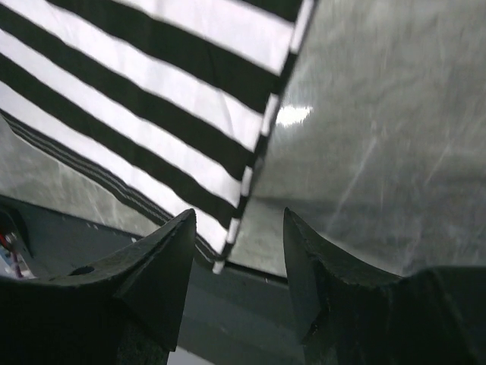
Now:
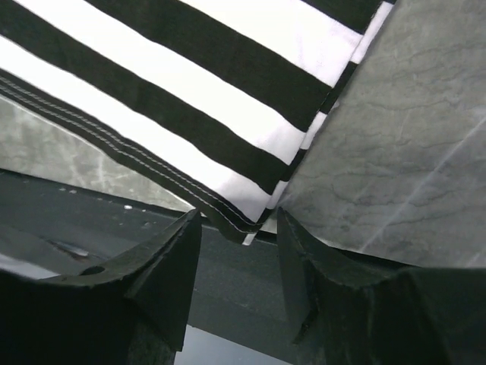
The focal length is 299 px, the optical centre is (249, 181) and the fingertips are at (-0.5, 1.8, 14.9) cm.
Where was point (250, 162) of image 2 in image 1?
[210, 204]
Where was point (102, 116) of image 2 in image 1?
[112, 169]
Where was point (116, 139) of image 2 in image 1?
[122, 186]
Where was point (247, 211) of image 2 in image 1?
[213, 243]
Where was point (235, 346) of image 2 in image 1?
out of view
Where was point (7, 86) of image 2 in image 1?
[52, 148]
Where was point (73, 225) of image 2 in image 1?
[95, 255]
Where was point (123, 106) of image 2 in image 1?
[126, 162]
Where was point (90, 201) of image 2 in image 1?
[108, 236]
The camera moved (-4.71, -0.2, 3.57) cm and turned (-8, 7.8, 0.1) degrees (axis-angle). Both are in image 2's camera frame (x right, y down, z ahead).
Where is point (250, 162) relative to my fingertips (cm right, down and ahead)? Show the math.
Same point in image 1: (210, 204)
Lens distortion: small
Corrected for the turn = (210, 204) rotated by (8, -7.8, -0.1) degrees = (168, 162)
Parallax in x = 168 - 250 = -82 px
Pixels from centre = 168 - 249 = -81 px
Depth = (focal length · move right - pixels from centre · move ahead) / parallax = (299 · (-4.71) - (-81) · 3.57) / (-82) = (-1408.29 - (-289.17)) / (-82) = -1119.12 / (-82) = 13.6 cm
Right of the camera = (x - centre x) · depth / focal length = (250 - 249) · 13.6 / 299 = 0.0 cm
Down from the camera = (y - centre y) · depth / focal length = (162 - 181) · 13.6 / 299 = -0.9 cm
Offset = (right, down, depth) - fingertips = (0.0, -0.9, 13.6) - (-0.5, 1.8, 14.9) = (0.5, -2.7, -1.3) cm
Between the fingers? no
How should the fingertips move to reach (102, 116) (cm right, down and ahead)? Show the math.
Same point in image 1: (112, 169)
Lens distortion: small
Corrected for the turn = (112, 169) rotated by (8, -7.8, -0.1) degrees = (56, 124)
Parallax in x = 56 - 102 = -46 px
Pixels from centre = 56 - 249 = -193 px
Depth = (focal length · move right - pixels from centre · move ahead) / parallax = (299 · (-4.71) - (-193) · 3.57) / (-46) = (-1408.29 - (-689.01)) / (-46) = -719.28 / (-46) = 15.6 cm
Right of the camera = (x - centre x) · depth / focal length = (102 - 249) · 15.6 / 299 = -7.7 cm
Down from the camera = (y - centre y) · depth / focal length = (116 - 181) · 15.6 / 299 = -3.4 cm
Offset = (right, down, depth) - fingertips = (-7.7, -3.4, 15.6) - (-0.5, 1.8, 14.9) = (-7.2, -5.2, 0.7) cm
Between the fingers? no
